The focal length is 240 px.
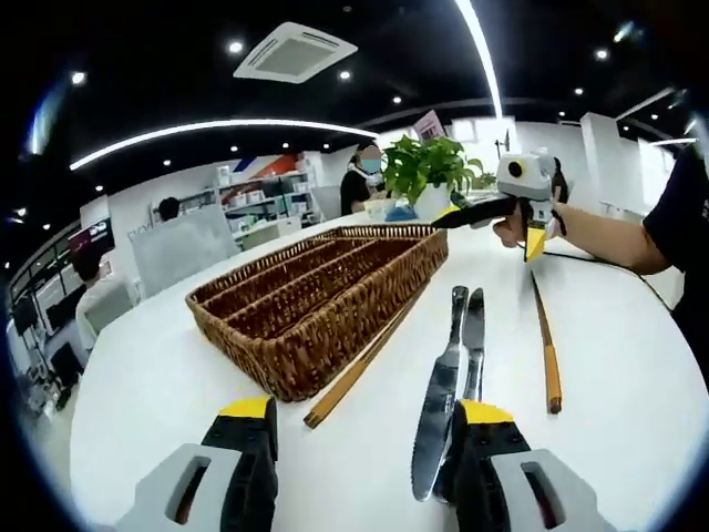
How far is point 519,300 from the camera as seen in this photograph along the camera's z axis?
209mm

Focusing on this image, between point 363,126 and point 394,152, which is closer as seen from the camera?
point 394,152

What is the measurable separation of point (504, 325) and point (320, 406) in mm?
164

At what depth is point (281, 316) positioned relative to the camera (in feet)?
0.728

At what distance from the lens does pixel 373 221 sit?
912 mm

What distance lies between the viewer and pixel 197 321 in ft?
0.805

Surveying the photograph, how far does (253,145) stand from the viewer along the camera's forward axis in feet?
11.940

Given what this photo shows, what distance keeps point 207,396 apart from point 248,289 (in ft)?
0.492

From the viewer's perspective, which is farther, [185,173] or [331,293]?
[185,173]

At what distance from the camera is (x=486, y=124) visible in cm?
321.8

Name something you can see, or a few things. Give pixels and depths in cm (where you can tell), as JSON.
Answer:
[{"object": "wooden chopstick", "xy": [371, 355], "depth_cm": 18.0}, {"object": "brown wicker tray", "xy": [332, 333], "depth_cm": 16.0}, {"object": "white table", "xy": [166, 366]}, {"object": "potted plant", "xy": [427, 166], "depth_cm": 65.3}]

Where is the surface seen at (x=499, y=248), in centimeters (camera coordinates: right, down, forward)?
(24.0, -7.0, 37.3)

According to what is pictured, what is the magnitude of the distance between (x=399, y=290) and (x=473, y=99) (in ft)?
14.757

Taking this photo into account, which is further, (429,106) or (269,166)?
(269,166)

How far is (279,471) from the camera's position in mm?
92

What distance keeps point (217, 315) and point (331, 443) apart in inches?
8.08

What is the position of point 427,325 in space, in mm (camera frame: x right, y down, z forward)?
(55, 34, 207)

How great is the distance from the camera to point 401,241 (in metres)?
0.324
